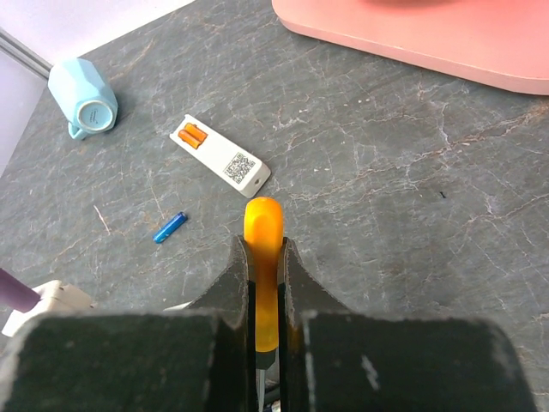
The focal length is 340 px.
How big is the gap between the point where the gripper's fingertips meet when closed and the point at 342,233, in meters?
0.13

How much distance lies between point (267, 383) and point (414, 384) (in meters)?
0.25

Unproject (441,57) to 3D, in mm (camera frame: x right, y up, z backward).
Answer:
(129, 114, -254)

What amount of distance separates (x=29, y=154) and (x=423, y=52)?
68.5 cm

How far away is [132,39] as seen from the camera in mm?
611

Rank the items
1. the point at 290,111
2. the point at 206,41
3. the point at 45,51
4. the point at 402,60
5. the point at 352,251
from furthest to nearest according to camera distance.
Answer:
the point at 45,51
the point at 206,41
the point at 290,111
the point at 402,60
the point at 352,251

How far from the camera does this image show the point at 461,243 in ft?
0.73

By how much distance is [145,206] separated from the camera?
1.304 feet

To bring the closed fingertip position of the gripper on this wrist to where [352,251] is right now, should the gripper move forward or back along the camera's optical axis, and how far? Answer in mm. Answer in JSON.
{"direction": "forward", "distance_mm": 107}

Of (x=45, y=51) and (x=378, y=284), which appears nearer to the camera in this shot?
(x=378, y=284)

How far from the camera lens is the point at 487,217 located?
221mm

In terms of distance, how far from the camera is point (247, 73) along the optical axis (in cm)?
40.6

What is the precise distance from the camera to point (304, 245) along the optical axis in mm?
277

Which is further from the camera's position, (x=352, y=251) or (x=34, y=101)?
(x=34, y=101)

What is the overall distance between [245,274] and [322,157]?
214 mm

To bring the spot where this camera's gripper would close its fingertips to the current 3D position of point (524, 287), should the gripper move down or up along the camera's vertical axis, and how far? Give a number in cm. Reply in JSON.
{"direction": "down", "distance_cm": 3.0}

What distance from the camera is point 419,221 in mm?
241

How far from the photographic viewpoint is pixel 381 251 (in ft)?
0.81

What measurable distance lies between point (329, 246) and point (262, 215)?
0.15 m

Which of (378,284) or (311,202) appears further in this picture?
(311,202)

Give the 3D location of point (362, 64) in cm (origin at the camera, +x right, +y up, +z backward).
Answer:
(8.7, 13.8, -32.6)

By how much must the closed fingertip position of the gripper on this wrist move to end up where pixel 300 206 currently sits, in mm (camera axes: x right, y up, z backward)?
(26, 18, -145)

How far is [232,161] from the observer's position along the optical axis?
32.7 centimetres

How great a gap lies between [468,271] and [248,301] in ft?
0.59

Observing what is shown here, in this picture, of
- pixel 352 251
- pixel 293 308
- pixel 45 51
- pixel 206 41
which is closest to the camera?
pixel 293 308

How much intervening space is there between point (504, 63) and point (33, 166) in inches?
27.34

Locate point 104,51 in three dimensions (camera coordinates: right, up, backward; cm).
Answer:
(-33.2, 30.6, -65.4)
